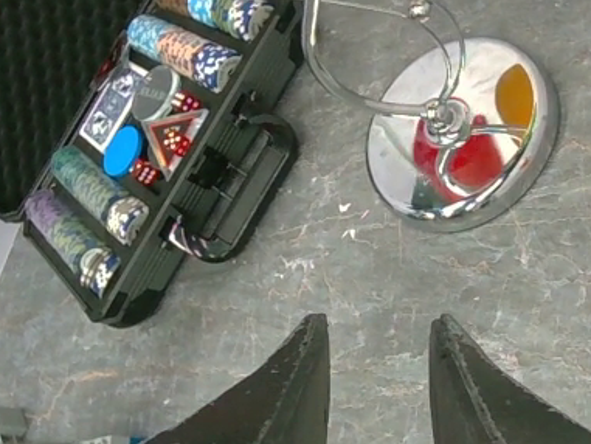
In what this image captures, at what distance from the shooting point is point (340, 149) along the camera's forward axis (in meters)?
0.553

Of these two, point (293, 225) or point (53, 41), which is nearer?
point (293, 225)

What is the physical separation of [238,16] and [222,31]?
0.027 meters

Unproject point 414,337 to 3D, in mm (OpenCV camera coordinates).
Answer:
(81, 78, 444)

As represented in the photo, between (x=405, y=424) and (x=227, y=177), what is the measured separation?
0.271 meters

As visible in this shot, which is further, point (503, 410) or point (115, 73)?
point (115, 73)

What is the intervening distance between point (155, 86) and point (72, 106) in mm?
150

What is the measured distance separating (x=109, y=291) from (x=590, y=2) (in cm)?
44.4

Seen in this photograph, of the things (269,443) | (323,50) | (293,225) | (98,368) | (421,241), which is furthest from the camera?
(98,368)

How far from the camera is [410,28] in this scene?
1.802 ft

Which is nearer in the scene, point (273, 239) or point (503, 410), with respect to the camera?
point (503, 410)

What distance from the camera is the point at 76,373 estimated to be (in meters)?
0.681

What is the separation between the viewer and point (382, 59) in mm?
558

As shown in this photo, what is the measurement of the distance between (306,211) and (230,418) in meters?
0.466

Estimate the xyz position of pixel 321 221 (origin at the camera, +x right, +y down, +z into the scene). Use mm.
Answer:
(23, 0, 538)

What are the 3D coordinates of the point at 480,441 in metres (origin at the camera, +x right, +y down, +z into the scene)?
(0.022, 0.026, 0.076)

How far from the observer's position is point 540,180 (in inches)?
16.64

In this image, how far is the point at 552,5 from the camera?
465 millimetres

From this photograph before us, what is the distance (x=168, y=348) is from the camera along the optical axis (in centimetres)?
60.5

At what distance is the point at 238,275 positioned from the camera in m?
0.580

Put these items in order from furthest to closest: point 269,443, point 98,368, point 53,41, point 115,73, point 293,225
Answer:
1. point 53,41
2. point 115,73
3. point 98,368
4. point 293,225
5. point 269,443

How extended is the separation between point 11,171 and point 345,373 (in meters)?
0.470

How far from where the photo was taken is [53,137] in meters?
0.758
